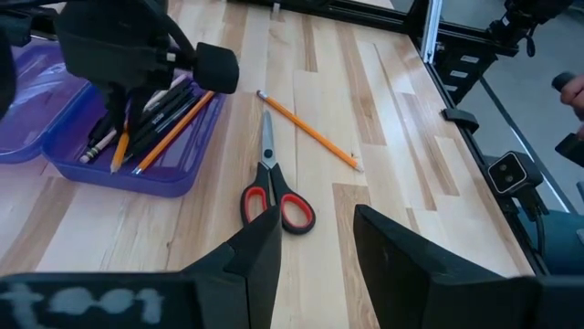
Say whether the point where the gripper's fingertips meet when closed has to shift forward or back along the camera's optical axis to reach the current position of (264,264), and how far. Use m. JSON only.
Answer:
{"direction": "back", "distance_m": 0.039}

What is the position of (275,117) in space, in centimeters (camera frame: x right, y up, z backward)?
(-2.6, 6.9, -40.7)

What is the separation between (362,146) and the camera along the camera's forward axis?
40.8 cm

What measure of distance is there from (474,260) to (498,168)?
0.473 ft

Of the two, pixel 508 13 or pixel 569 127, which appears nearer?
pixel 508 13

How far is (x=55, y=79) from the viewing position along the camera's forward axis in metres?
0.368

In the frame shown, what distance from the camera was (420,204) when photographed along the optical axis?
14.35 inches

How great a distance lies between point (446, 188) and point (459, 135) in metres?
0.131

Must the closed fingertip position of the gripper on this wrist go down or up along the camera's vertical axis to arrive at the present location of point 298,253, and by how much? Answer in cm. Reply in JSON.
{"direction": "down", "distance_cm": 6.6}

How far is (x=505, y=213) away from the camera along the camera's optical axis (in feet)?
1.258

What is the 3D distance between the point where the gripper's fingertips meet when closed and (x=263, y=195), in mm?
209

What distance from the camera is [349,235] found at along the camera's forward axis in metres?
0.316

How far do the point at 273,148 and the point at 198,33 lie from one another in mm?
283

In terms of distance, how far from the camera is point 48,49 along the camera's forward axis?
39.5 cm

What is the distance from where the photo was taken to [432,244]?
0.075 metres

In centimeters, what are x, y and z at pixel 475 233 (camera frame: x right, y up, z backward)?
(22.0, -8.0, -35.4)

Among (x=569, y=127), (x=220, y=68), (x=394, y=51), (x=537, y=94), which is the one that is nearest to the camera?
(x=220, y=68)

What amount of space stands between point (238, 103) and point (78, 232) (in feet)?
0.780

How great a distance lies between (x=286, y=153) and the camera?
37.0cm

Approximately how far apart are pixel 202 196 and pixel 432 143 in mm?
341

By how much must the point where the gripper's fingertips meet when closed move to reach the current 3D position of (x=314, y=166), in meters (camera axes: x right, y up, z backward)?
(0.015, 0.020, -0.257)

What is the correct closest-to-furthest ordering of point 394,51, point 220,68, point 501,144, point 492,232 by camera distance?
point 220,68 < point 492,232 < point 394,51 < point 501,144

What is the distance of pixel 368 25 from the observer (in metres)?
0.659

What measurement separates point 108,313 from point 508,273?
1.329ft

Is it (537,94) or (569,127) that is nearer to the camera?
(569,127)

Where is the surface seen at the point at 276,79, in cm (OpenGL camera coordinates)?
(-2.7, 13.7, -46.3)
